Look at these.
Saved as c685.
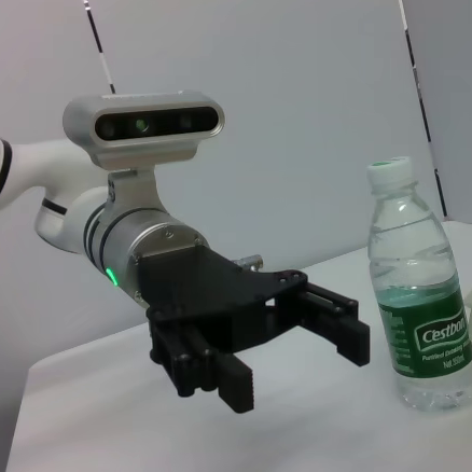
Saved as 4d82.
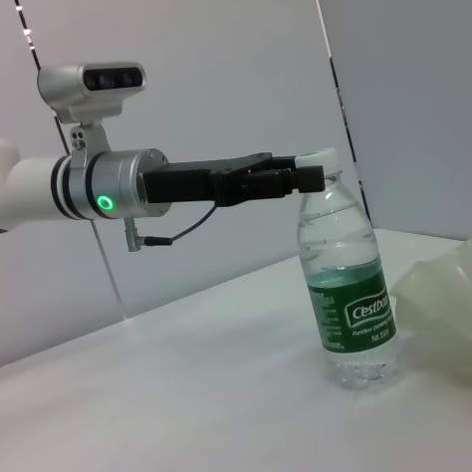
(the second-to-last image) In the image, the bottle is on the right.
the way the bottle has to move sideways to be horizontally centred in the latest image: left.
